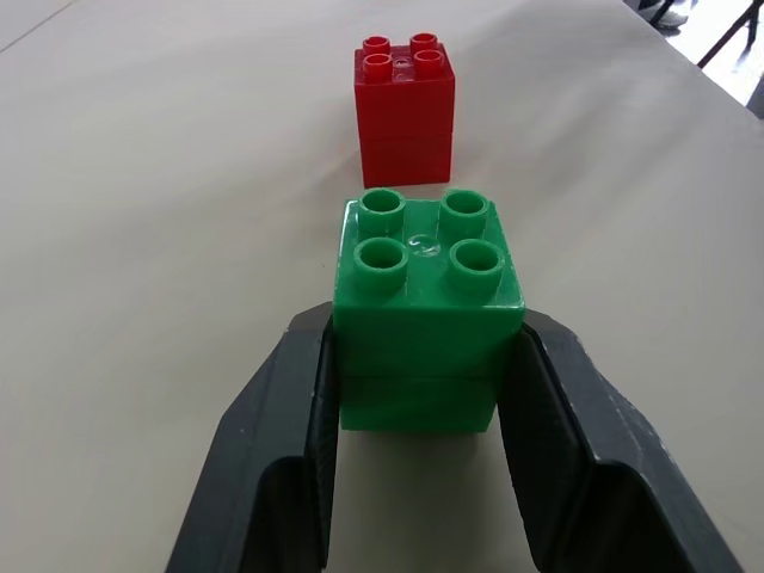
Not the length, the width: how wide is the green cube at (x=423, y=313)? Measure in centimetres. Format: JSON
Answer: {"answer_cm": 3.2}
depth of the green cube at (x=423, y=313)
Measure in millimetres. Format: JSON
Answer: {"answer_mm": 78}
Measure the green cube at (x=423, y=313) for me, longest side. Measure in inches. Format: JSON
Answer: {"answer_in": 1.9}
